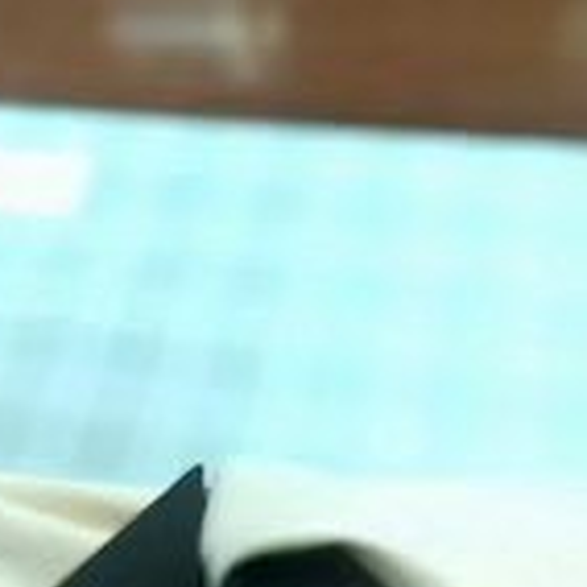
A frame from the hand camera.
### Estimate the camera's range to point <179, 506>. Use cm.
16.9

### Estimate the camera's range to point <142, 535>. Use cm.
15.4

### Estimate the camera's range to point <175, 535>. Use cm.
15.5

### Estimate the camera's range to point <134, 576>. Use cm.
13.7

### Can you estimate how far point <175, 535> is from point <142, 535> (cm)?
0.5

